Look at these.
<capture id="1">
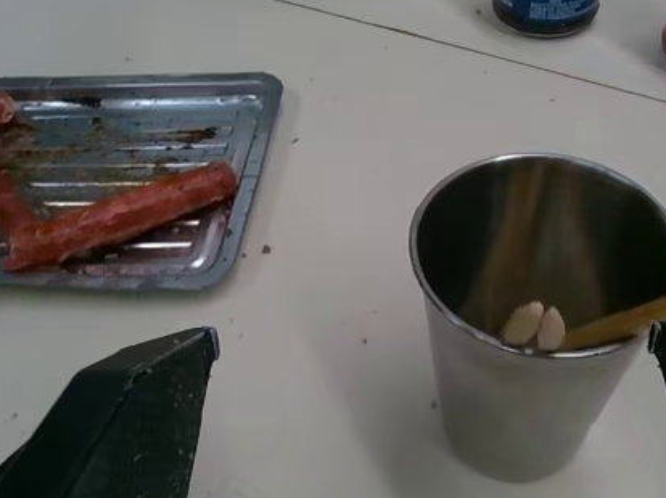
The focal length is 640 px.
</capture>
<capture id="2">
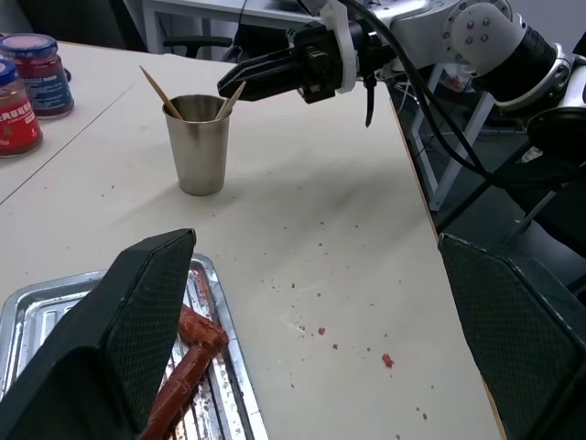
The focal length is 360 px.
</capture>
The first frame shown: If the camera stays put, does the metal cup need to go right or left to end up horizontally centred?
left
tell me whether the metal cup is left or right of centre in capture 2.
left
